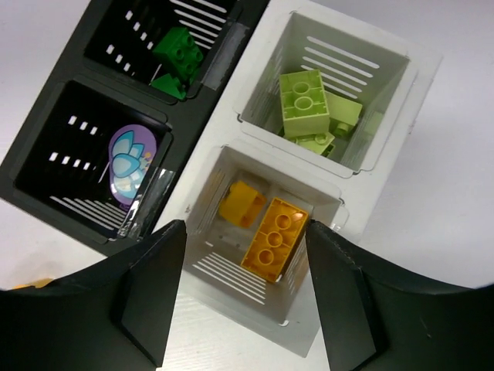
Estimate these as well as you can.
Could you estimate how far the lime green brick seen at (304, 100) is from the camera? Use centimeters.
Close to 22.2 cm.
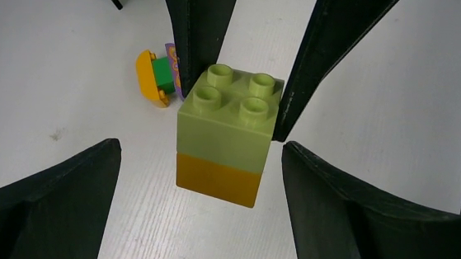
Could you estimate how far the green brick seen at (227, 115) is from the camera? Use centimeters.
Close to 10.3 cm.
